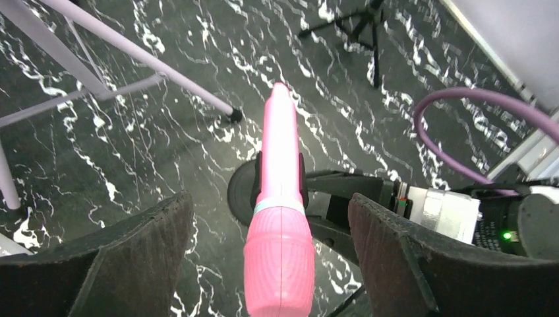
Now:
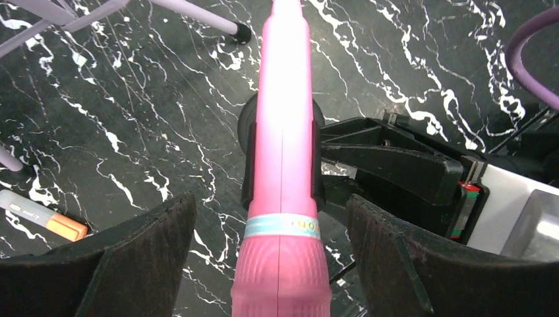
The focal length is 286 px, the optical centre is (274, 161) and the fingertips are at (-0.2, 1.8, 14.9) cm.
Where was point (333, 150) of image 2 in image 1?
[311, 181]
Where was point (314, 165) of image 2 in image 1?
[301, 178]
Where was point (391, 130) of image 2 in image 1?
[351, 174]
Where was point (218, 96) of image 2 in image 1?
[210, 161]
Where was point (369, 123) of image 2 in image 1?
[336, 172]
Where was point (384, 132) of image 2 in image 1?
[346, 175]
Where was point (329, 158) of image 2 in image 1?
[308, 187]
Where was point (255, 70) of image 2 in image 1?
[242, 143]
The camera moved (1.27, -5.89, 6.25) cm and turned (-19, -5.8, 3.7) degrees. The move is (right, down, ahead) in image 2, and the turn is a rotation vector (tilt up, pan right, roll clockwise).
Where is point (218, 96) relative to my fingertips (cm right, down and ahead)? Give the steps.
Same point in image 1: (210, 161)
Lens distortion: small
Without the rotation = (210, 161) rotated by (19, 5.8, -3.7) degrees = (234, 67)
Parallax in y = 67 − 96 = -29 px
Pixels from centre = 67 − 161 = -94 px
Depth = (focal length × move down − pixels from centre × move ahead) / parallax = (286 × (-5.89) − (-94) × 6.25) / (-29) = (-1684.54 − (-587.5)) / (-29) = -1097.04 / (-29) = 37.8 cm
Right of the camera = (x − centre x) × depth / focal length = (218 − 274) × 37.8 / 286 = -7.4 cm
Down from the camera = (y − centre y) × depth / focal length = (96 − 161) × 37.8 / 286 = -8.6 cm
Offset = (right, down, depth) − fingertips = (-7.4, -8.6, 37.8) − (-0.2, 1.8, 14.9) = (-7.2, -10.4, 22.9) cm
Is that point where the fingertips would close? no
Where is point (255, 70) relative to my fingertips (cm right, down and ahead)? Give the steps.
Same point in image 1: (242, 143)
Lens distortion: small
Without the rotation = (242, 143) rotated by (19, 5.8, -3.7) degrees = (266, 44)
Parallax in y = 44 − 70 = -26 px
Pixels from centre = 44 − 161 = -117 px
Depth = (focal length × move down − pixels from centre × move ahead) / parallax = (286 × (-5.89) − (-117) × 6.25) / (-26) = (-1684.54 − (-731.25)) / (-26) = -953.29 / (-26) = 36.7 cm
Right of the camera = (x − centre x) × depth / focal length = (255 − 274) × 36.7 / 286 = -2.4 cm
Down from the camera = (y − centre y) × depth / focal length = (70 − 161) × 36.7 / 286 = -11.7 cm
Offset = (right, down, depth) − fingertips = (-2.4, -11.7, 36.7) − (-0.2, 1.8, 14.9) = (-2.2, -13.5, 21.8) cm
Is that point where the fingertips would close? no
